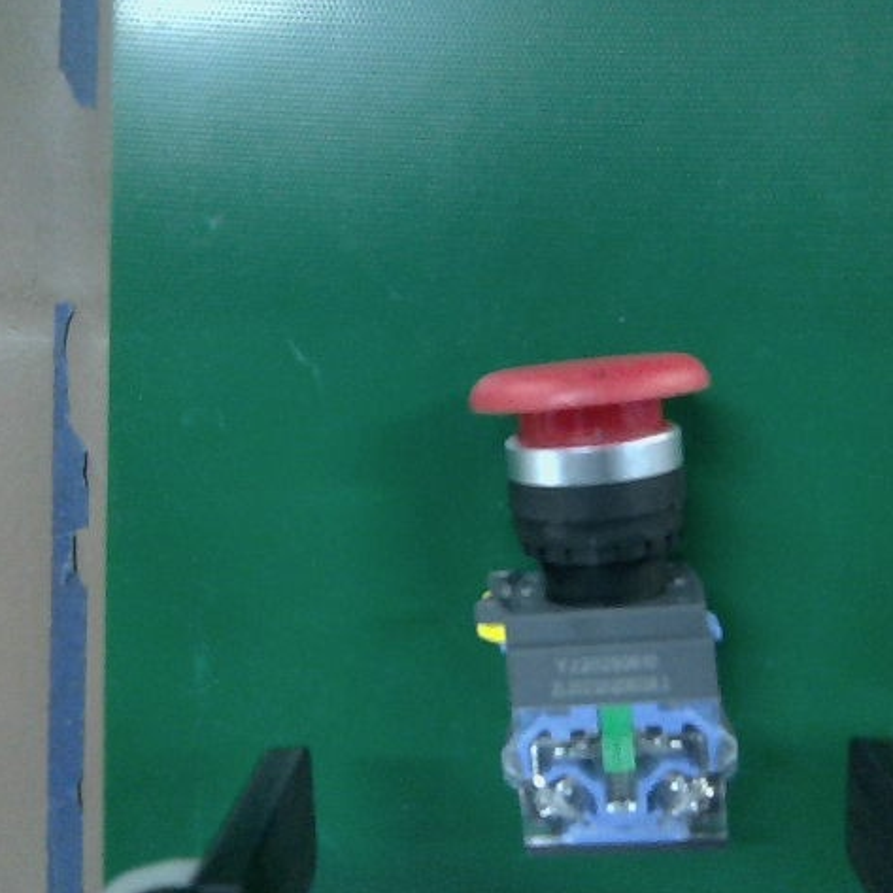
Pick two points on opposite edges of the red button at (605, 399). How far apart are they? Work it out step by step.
Actual size ≈ 3.6 cm
Edge pixels: (479, 411), (693, 392)
Size in the image = √((693 − 479)² + (411 − 392)²) = 215 px
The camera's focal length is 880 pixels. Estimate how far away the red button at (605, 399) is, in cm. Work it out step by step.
Depth = focal length × actual size ÷ size in the image = 880 × 3.6 ÷ 215 = 14.7 cm
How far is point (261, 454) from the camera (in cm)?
16.4
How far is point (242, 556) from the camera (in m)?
0.17
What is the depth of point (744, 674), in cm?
16.3
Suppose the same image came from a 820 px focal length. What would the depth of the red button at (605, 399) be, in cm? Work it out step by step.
Depth = focal length × actual size ÷ size in the image = 820 × 3.6 ÷ 215 = 13.7 cm
